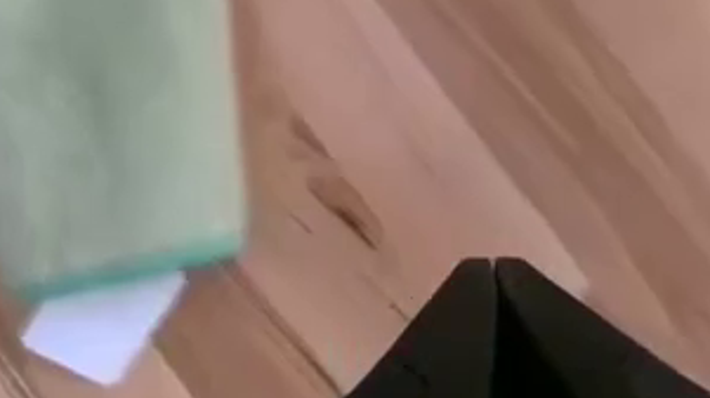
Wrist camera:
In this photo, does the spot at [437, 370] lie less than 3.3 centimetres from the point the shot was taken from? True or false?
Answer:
false
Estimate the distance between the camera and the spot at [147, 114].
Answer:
About 26.7 centimetres from the camera.
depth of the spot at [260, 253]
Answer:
It's about 26.5 centimetres away.
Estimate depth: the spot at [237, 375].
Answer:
26.8 centimetres or so.
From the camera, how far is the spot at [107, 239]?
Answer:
27.0 centimetres from the camera.
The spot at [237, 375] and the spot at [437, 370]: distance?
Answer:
Approximately 20.6 centimetres.
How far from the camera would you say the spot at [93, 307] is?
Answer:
Roughly 27.2 centimetres.
